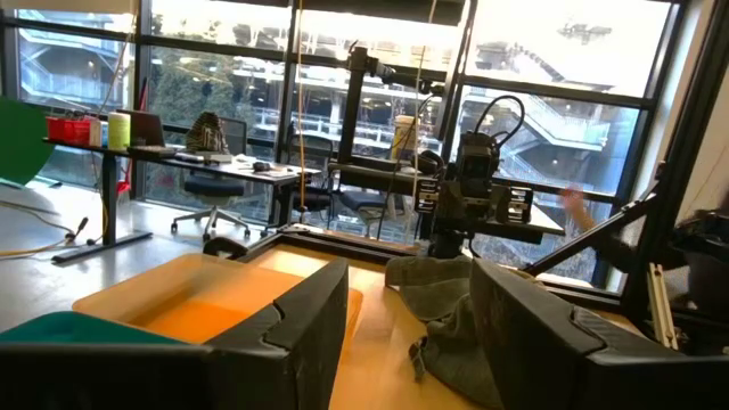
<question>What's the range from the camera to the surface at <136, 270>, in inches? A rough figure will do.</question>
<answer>about 96 in</answer>
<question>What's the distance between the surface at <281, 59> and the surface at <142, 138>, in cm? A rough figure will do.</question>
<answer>about 136 cm</answer>
